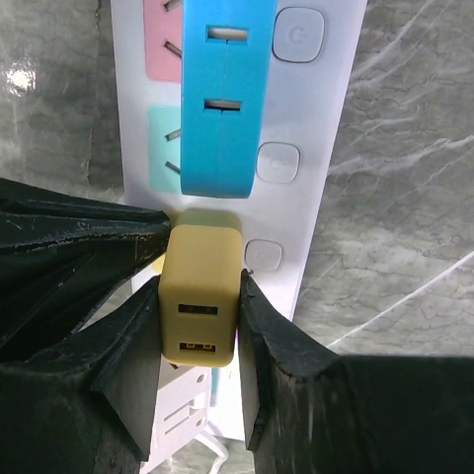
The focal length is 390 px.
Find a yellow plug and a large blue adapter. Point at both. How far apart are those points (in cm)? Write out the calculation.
Yellow plug: pixel (202, 276), depth ≈ 12.3 cm
Large blue adapter: pixel (221, 100), depth ≈ 10.4 cm
Offset across the image ≈ 5.0 cm
Depth offset = 12.3 - 10.4 = 1.9 cm
Distance = sqrt(offset across the image^2 + depth offset^2) = sqrt(5.0^2 + 1.9^2) = 5.3 cm
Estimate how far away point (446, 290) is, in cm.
19.5
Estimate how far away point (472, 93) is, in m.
0.14
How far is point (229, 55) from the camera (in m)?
0.10
